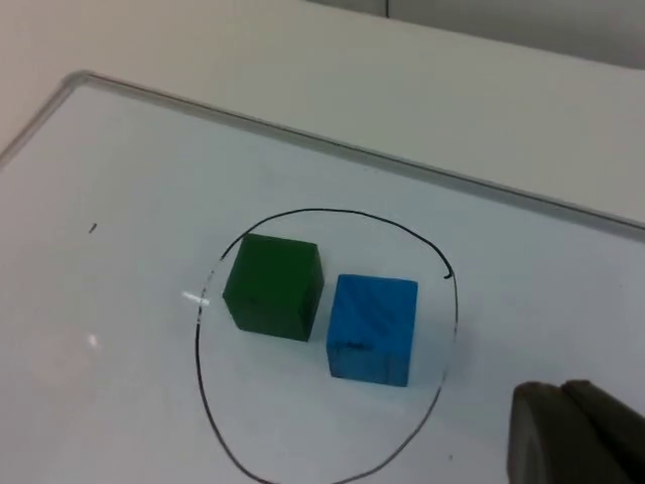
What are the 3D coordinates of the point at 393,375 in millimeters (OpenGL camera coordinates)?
(44, -71, -376)

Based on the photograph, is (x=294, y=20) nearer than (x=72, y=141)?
No

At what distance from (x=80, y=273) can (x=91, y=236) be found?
0.112 feet

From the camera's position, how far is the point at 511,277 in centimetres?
42.7

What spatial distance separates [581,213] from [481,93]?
0.466 ft

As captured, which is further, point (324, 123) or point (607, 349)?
point (324, 123)

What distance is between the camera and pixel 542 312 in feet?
1.349

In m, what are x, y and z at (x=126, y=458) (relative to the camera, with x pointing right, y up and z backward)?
(-0.121, -0.124, -0.385)

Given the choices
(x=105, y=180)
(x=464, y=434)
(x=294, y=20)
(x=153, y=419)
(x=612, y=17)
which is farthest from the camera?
(x=294, y=20)

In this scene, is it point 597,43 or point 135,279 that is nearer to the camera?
point 135,279

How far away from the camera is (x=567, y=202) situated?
1.501ft

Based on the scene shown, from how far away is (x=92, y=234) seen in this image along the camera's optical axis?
481mm

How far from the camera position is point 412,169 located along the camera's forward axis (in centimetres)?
48.5

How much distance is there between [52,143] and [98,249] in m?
0.130

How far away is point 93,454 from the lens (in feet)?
1.272

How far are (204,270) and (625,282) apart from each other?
0.294 metres

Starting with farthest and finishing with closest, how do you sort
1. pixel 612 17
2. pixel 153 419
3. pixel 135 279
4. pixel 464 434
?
1. pixel 612 17
2. pixel 135 279
3. pixel 153 419
4. pixel 464 434

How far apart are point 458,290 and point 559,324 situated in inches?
2.68

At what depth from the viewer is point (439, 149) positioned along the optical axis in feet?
1.630

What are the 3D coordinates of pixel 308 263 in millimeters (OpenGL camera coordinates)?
(-8, -3, -388)

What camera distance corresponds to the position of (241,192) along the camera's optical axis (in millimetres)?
491

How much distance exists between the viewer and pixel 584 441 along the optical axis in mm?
93

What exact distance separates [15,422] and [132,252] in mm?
141
